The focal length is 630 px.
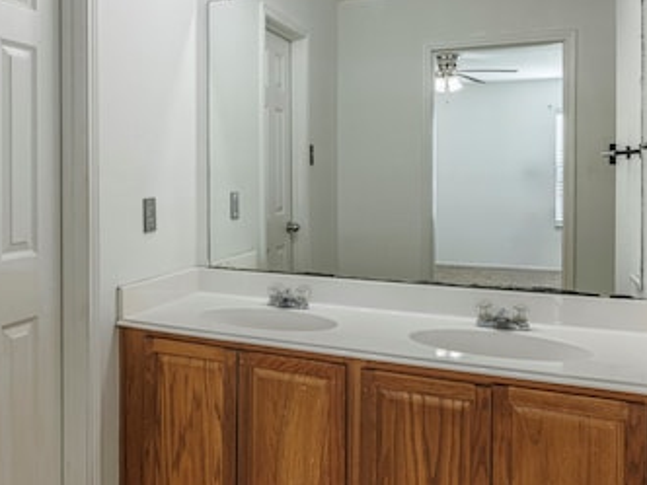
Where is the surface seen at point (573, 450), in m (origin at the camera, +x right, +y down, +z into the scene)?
(0.57, 0.48, 1.67)

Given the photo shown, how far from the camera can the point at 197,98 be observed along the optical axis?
2.41 metres

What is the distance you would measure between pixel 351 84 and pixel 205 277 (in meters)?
0.93

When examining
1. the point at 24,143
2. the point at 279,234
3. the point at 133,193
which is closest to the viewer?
the point at 24,143

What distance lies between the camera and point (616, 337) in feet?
6.69

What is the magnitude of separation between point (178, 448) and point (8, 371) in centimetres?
60

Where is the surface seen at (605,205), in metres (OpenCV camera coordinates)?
(0.86, -0.13, 2.14)

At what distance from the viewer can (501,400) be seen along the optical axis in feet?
5.60

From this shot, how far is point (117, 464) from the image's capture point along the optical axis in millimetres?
2076

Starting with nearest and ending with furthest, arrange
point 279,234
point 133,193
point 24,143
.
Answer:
point 24,143, point 133,193, point 279,234

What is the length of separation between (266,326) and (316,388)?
0.44 metres

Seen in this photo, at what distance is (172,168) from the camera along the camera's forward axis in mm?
2273

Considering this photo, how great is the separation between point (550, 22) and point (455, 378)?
119cm

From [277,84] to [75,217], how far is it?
965mm

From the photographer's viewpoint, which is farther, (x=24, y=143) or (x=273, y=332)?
(x=273, y=332)

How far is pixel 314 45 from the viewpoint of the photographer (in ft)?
7.68

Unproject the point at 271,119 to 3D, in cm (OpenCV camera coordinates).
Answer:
(-21, -48, 241)

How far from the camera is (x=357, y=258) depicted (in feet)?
7.75

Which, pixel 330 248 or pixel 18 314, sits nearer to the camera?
pixel 18 314

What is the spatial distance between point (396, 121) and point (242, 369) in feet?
3.42

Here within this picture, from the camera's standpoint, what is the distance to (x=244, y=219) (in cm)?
246

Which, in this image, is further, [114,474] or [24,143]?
[114,474]

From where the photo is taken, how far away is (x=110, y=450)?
2.03 metres
